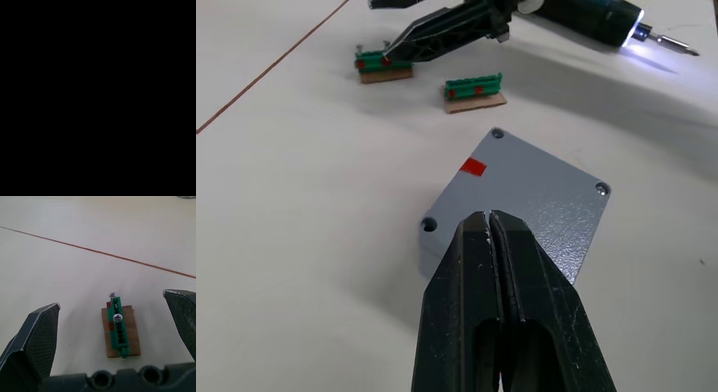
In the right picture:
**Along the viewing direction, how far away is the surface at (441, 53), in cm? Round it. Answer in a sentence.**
The estimated depth of the surface at (441, 53) from the camera is 22 cm.

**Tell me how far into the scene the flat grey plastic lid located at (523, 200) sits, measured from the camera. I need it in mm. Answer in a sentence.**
From the viewpoint of this photo, the flat grey plastic lid located at (523, 200) is 139 mm away.

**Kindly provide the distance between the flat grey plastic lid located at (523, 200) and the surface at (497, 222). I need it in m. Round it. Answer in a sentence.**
The distance of the flat grey plastic lid located at (523, 200) from the surface at (497, 222) is about 0.06 m.

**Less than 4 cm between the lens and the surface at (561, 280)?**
No.

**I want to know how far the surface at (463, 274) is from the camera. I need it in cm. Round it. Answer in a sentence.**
The surface at (463, 274) has a depth from the camera of 6 cm.

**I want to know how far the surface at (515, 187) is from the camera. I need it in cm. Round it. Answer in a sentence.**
The depth of the surface at (515, 187) is 14 cm.

